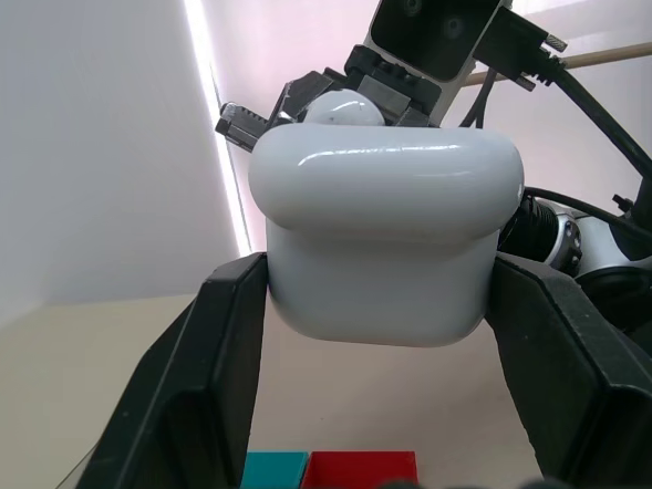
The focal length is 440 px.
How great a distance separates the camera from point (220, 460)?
0.068 meters

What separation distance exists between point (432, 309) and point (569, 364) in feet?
0.108

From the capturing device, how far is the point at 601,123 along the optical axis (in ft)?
0.596

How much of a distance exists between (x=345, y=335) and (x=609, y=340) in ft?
0.173

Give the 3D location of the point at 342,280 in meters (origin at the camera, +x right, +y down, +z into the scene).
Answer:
(0.004, 0.008, 0.094)

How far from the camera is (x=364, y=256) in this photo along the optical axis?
9.1 cm

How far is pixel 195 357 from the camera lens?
0.208 feet

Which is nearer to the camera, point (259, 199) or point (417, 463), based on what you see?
point (259, 199)

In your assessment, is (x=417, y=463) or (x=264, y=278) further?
(x=417, y=463)

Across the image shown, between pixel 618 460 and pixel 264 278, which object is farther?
pixel 264 278

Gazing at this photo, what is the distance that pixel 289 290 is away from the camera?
97 mm

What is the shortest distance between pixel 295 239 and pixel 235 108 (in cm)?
10.4

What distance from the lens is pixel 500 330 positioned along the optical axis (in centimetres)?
9.0

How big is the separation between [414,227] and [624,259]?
26.2 cm

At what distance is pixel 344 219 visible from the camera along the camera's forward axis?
8.1 centimetres

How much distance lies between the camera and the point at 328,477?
0.284 m

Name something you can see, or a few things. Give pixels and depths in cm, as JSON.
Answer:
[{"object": "white case", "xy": [382, 243], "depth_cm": 8.9}]

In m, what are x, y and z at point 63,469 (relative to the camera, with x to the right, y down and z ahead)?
(-0.216, 0.186, 0.357)
